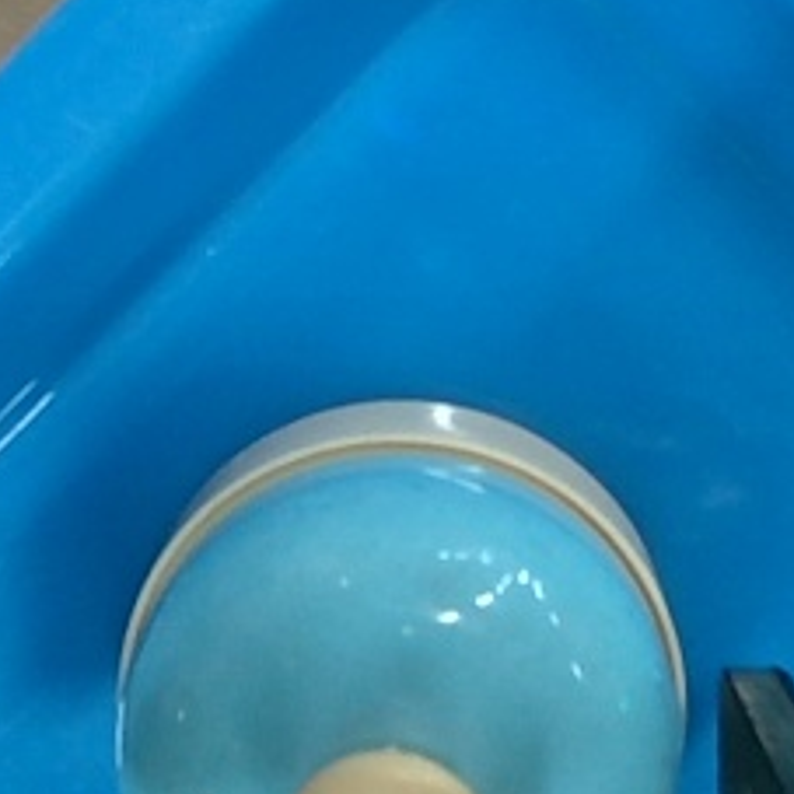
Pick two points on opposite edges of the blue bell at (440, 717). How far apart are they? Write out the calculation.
True size ≈ 5.8 cm
Endpoints: (117, 717), (683, 717)
Size in the image = 683 - 117 = 566 px
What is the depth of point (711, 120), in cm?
15.3
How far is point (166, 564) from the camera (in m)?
0.147
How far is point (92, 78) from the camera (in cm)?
12.4
